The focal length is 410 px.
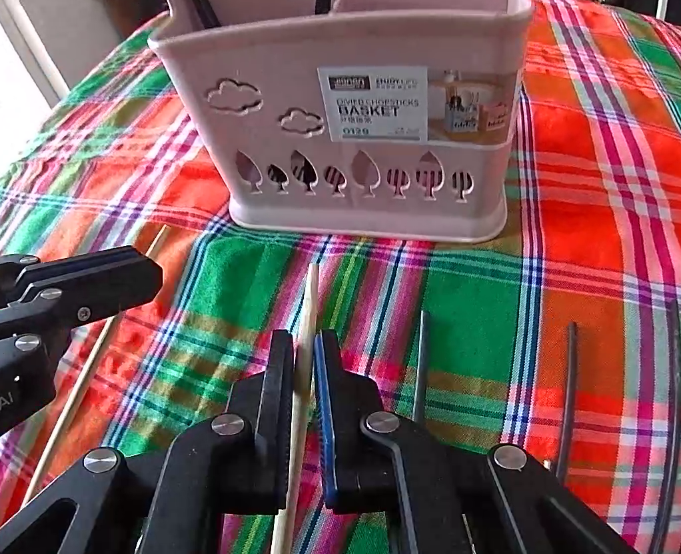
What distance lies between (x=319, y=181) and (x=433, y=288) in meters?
0.07

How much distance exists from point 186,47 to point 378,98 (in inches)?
2.94

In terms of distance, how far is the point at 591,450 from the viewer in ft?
0.42

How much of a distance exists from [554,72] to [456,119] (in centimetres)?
19.7

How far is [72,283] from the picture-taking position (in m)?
0.11

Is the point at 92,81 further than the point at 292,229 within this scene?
Yes

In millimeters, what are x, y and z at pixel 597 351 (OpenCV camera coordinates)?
(109, 33, 147)

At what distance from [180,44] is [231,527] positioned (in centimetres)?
18.4

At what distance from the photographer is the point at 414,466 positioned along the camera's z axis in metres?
0.07

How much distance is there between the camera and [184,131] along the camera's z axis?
271 mm

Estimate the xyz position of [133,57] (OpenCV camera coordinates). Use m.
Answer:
(-0.242, -0.258, 0.391)

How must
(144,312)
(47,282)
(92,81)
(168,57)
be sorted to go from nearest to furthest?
(47,282) → (168,57) → (144,312) → (92,81)

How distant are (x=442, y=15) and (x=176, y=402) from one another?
18.0cm

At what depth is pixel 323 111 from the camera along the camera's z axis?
14.7 cm

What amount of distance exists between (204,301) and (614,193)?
0.23 m

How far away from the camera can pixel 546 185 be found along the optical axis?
0.652 ft

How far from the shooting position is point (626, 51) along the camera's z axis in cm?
27.0

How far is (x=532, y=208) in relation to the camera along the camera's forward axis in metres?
0.19

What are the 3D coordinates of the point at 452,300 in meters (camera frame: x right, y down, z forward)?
(0.048, 0.010, 0.172)

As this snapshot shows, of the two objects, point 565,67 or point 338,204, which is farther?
point 565,67

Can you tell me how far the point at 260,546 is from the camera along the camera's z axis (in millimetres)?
127

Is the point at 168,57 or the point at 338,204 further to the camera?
the point at 338,204

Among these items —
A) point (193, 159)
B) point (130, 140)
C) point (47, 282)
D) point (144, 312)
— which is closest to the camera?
point (47, 282)
